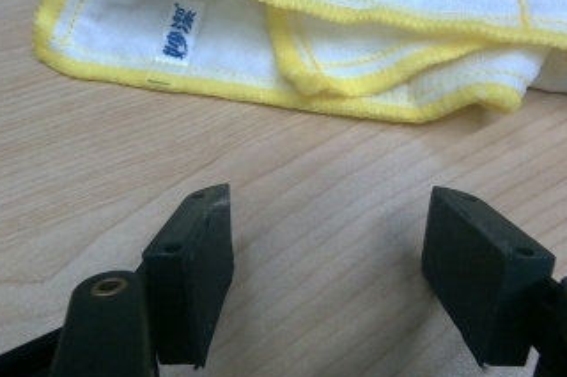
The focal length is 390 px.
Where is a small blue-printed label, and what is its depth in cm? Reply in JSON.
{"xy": [179, 36], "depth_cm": 14.3}
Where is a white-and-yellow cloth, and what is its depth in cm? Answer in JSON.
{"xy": [399, 57], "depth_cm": 12.8}
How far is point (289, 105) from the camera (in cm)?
13.3
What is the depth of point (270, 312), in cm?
10.1
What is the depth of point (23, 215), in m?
0.114
